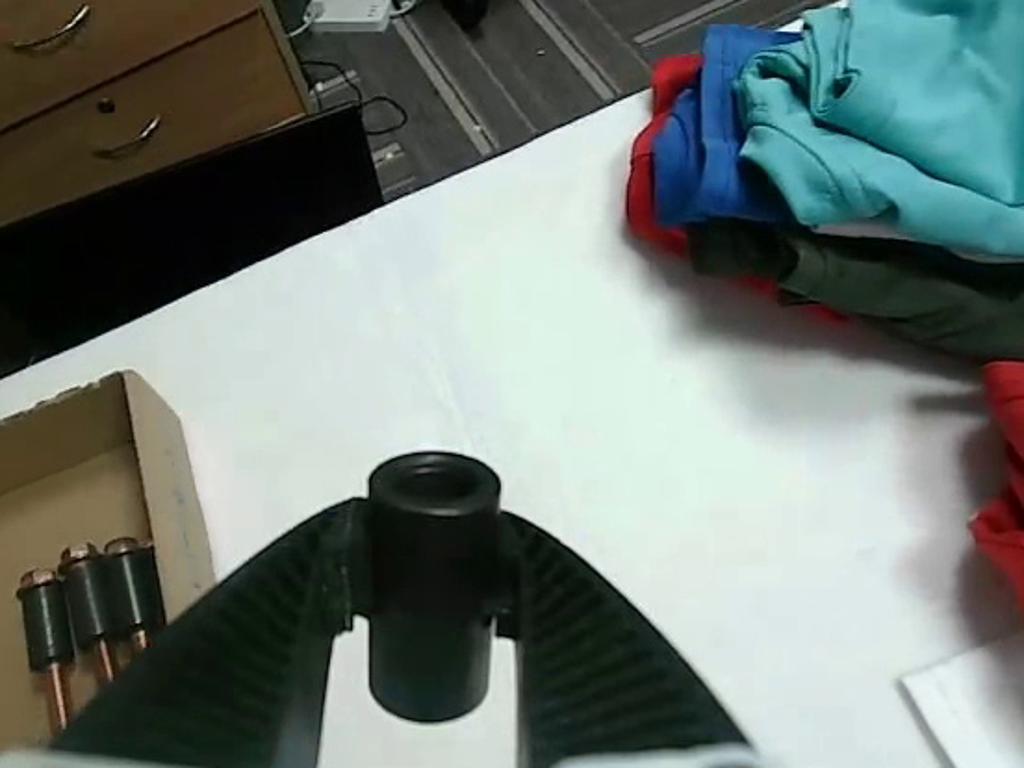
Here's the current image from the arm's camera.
**The black cylindrical sleeve at pixel (x=433, y=522): how wide? Give it in centimeters. Answer in JSON.**
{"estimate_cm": 1.9}

**Out of the black cylindrical sleeve at pixel (x=433, y=522) and the white adapter at pixel (x=355, y=6), which one is the farther away? Answer in JSON.**
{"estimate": "white adapter"}

